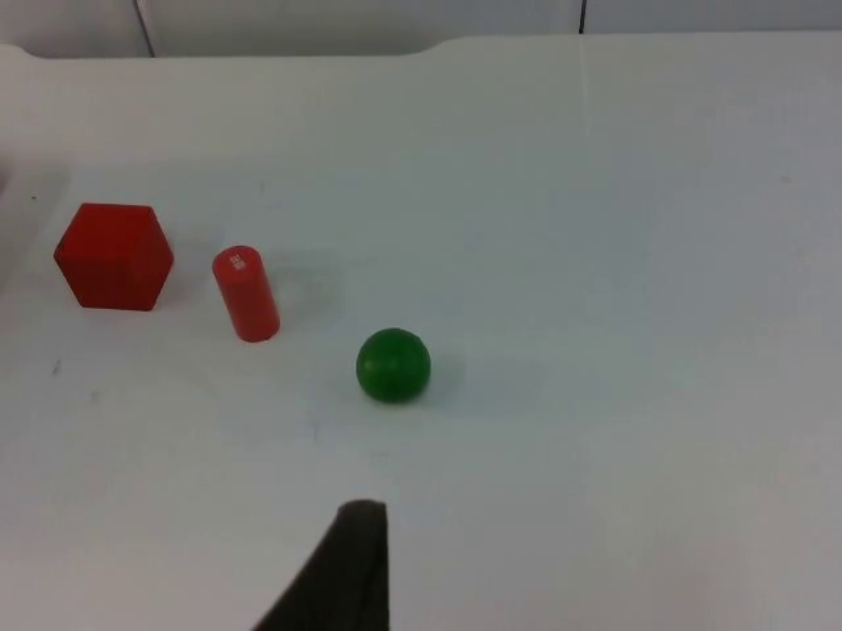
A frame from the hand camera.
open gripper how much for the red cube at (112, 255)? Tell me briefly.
About 0.075 metres across.
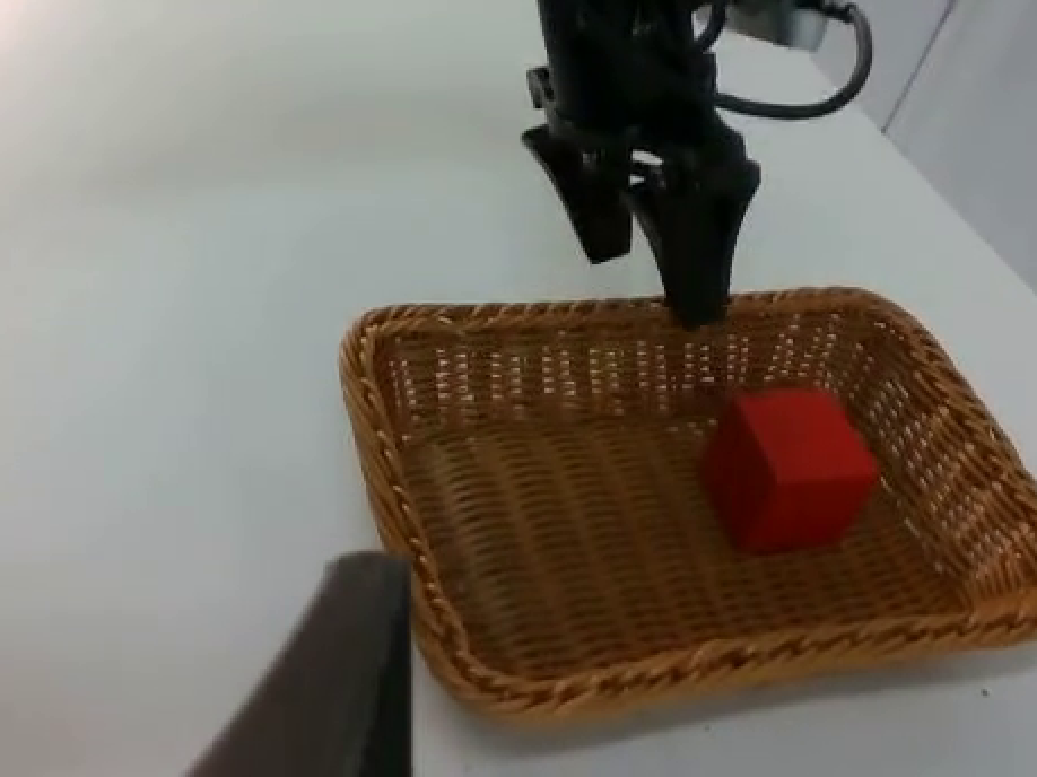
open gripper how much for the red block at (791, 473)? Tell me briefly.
About 0.074 metres across.
